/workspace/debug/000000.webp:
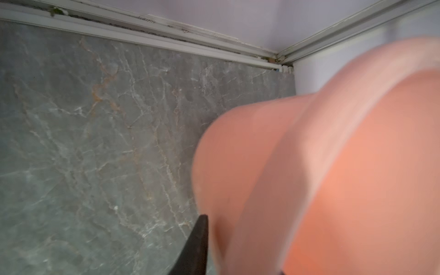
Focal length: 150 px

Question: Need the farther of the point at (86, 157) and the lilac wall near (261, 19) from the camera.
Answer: The lilac wall near (261, 19).

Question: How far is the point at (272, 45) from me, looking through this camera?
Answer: 0.376 m.

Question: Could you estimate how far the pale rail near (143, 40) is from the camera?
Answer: 0.191 m.

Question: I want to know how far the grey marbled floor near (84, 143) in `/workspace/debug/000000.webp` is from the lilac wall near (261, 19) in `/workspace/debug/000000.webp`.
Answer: 0.315 m.

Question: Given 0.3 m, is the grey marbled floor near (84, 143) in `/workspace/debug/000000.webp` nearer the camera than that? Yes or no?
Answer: Yes.

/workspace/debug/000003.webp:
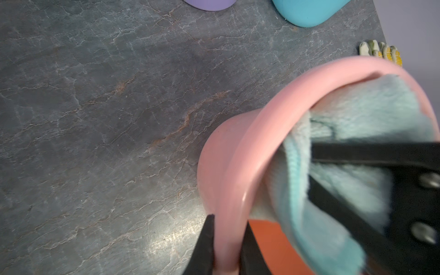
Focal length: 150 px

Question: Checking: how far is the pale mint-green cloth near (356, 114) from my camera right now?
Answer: 0.064 m.

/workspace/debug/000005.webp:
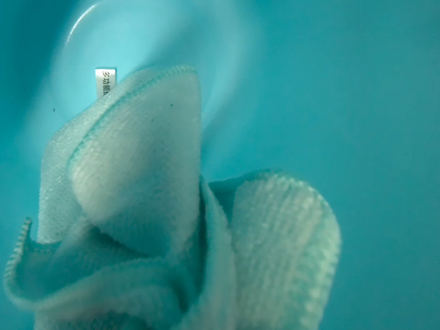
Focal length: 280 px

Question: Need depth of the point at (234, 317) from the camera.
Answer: 0.073 m.

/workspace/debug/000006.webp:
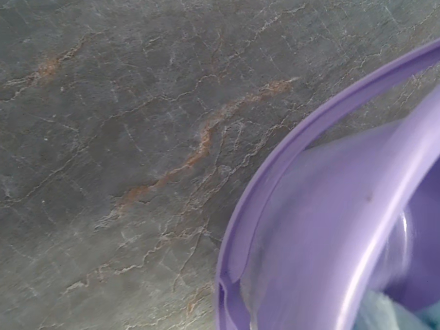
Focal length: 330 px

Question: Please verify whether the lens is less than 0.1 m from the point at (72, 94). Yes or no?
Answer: No.

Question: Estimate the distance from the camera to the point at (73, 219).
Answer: 0.255 m.

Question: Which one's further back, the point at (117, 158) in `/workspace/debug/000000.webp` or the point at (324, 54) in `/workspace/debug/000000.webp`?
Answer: The point at (324, 54) in `/workspace/debug/000000.webp`.

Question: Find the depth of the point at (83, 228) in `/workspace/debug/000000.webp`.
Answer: 0.151 m.

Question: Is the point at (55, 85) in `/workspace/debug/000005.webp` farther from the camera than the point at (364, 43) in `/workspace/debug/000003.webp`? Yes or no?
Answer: No.

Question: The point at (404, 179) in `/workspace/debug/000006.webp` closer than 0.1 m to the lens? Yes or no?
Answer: Yes.

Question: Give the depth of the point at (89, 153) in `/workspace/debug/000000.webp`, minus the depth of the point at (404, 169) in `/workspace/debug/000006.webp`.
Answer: 0.099 m.

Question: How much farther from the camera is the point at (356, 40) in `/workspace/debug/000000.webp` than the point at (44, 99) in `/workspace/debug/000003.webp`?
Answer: 0.118 m.

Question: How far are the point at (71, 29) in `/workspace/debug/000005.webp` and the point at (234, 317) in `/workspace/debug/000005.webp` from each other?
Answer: 0.150 m.

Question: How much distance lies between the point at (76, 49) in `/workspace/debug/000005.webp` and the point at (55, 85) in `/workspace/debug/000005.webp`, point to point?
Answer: 0.023 m.

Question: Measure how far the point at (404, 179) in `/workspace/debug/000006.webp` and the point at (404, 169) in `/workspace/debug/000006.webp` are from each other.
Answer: 0.002 m.

